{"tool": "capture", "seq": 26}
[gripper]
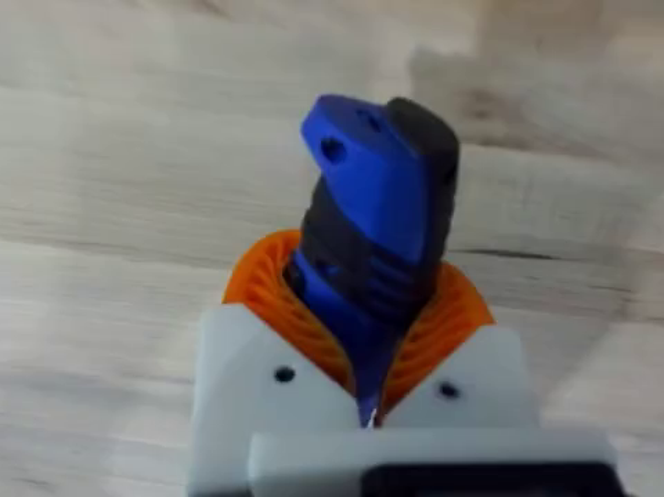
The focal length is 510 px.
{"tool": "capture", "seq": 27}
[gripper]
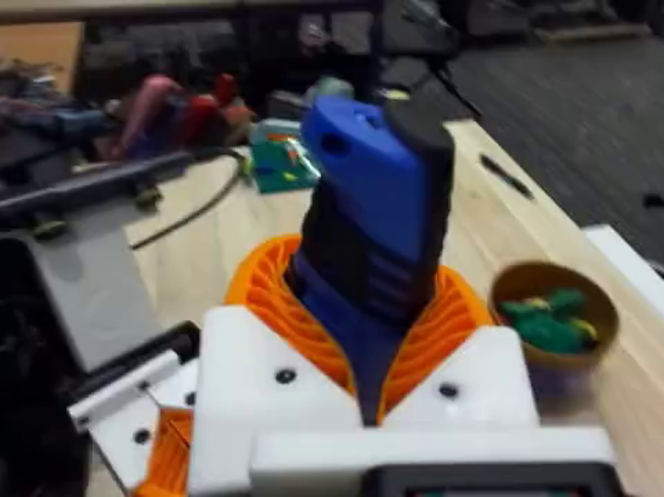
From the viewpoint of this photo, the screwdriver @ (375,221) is 15.9 centimeters away.
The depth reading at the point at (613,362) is 59.9 centimeters.
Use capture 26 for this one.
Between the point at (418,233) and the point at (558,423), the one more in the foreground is the point at (418,233).
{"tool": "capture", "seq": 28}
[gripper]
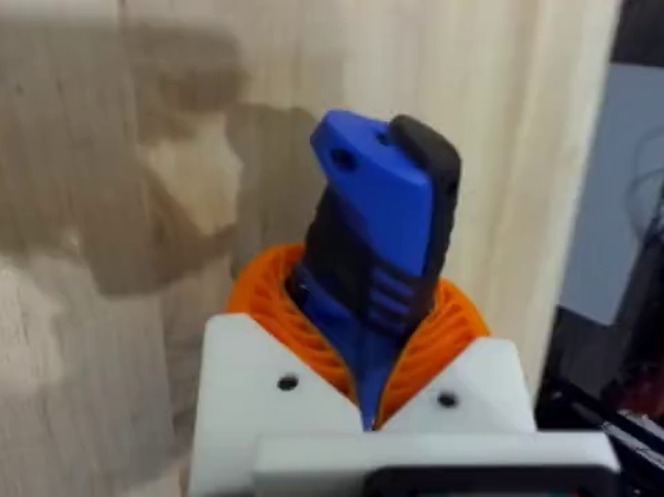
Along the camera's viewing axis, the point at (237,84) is 20.3 centimeters out.
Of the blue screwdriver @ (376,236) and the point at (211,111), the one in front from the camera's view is the blue screwdriver @ (376,236).
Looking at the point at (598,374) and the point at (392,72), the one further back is the point at (598,374).
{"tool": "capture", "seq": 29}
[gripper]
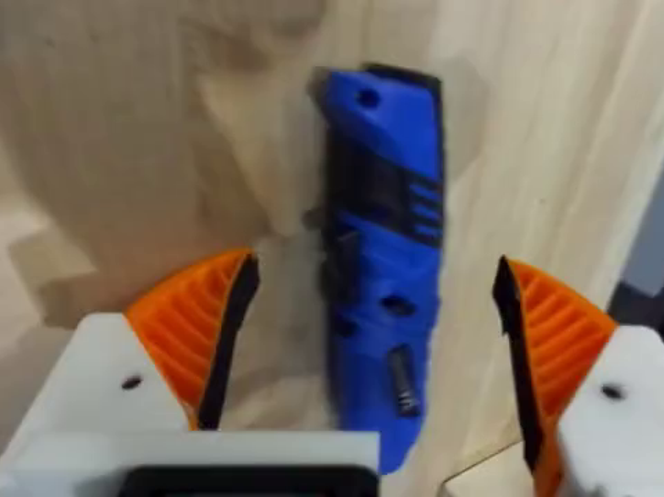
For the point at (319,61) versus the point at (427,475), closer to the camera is the point at (319,61).
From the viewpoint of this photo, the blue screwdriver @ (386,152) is 17.1 centimeters away.
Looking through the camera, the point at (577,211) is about 30.9 centimeters away.
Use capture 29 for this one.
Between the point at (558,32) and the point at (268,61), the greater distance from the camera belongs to the point at (558,32).
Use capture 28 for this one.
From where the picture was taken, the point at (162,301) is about 22.0 centimeters away.
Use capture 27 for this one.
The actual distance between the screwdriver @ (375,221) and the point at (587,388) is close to 53.0 centimeters.
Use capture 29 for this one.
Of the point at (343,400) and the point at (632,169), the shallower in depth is the point at (343,400).
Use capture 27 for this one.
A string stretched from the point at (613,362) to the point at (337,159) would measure 58.7 centimeters.
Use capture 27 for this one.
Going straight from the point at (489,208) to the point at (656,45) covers 391.0 centimeters.
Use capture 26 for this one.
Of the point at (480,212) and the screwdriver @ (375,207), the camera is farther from the point at (480,212).
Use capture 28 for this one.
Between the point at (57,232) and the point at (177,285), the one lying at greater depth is the point at (177,285).
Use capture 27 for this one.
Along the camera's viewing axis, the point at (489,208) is 84.5 centimeters out.
